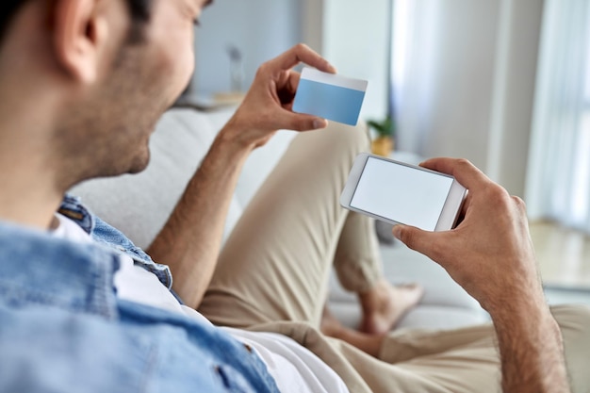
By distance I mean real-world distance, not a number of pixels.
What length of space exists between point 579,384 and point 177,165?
79 centimetres

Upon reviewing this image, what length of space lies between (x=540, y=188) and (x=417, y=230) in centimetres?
259

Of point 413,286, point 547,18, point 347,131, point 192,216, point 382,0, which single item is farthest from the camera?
point 382,0

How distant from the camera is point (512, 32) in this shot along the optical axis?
108 inches

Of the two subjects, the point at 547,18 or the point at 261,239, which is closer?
the point at 261,239

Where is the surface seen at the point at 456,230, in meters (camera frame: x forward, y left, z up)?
(0.61, -0.17, -0.04)

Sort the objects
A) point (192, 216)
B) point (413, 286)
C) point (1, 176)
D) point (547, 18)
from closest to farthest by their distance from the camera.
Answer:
1. point (1, 176)
2. point (192, 216)
3. point (413, 286)
4. point (547, 18)

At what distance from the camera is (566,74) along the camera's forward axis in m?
2.74

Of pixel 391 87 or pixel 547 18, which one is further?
pixel 391 87

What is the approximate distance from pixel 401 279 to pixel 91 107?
1.16 metres

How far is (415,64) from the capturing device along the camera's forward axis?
350cm

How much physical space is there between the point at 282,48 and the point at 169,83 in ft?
12.8

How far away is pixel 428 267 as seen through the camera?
156 centimetres

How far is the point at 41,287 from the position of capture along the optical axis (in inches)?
16.0

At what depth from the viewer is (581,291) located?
2.17 metres

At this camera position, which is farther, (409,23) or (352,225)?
(409,23)

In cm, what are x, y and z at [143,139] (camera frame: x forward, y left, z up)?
(52, 14, 5)

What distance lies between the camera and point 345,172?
1020mm

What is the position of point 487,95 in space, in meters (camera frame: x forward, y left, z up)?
(2.82, -0.95, 0.50)

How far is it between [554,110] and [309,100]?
2344 mm

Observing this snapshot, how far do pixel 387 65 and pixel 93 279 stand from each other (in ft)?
11.0

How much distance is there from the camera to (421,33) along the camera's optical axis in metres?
3.40

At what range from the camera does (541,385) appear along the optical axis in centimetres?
54
